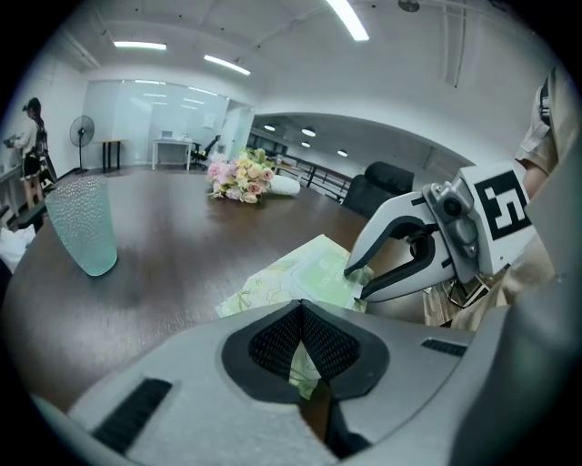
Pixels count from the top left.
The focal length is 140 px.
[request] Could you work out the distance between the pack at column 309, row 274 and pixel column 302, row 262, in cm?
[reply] 1.6
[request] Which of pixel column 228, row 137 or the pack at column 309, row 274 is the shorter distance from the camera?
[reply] pack at column 309, row 274
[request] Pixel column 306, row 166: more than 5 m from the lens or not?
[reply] No
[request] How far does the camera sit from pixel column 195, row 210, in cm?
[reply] 25.4
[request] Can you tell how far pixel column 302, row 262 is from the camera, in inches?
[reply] 6.0
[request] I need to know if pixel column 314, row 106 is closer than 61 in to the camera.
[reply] No
